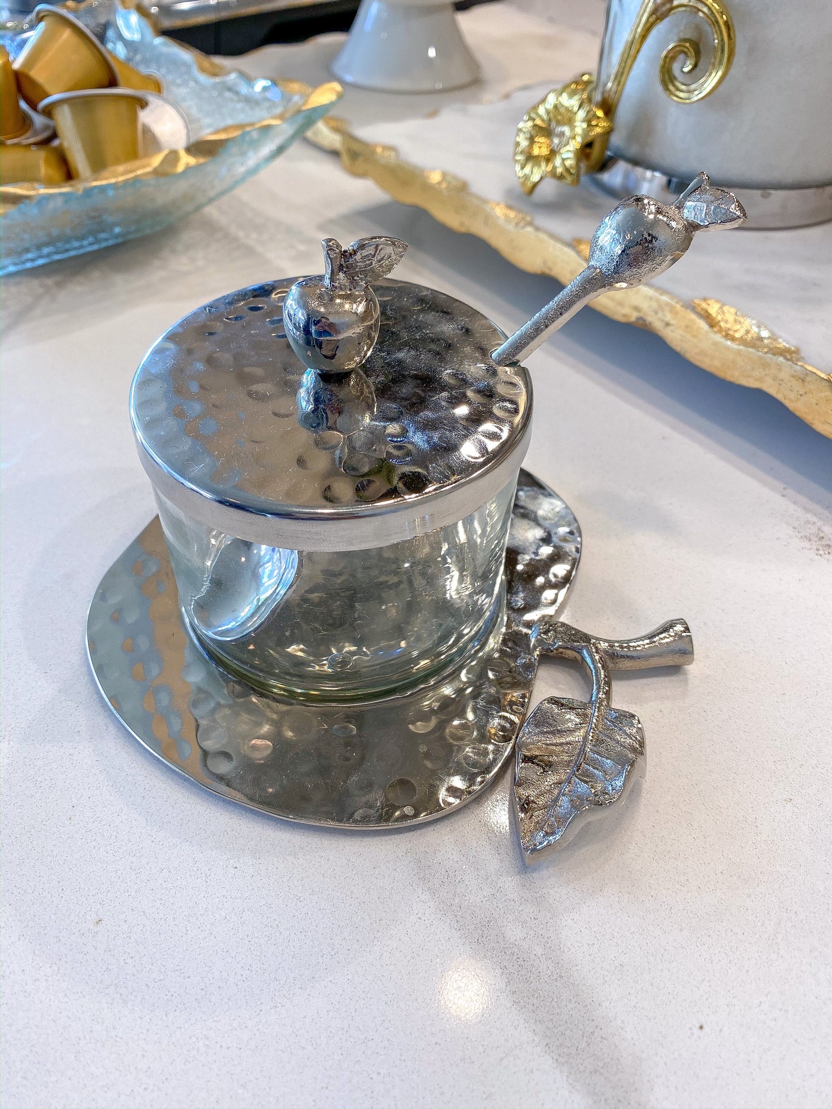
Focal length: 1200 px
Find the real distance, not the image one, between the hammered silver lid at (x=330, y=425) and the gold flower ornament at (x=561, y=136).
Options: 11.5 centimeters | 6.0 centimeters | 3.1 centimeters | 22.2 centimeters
22.2 centimeters

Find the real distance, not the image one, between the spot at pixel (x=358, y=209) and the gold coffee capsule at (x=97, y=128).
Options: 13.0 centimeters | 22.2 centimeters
13.0 centimeters

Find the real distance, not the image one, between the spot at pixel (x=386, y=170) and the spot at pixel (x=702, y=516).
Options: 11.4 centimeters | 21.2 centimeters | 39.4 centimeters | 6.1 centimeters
21.2 centimeters

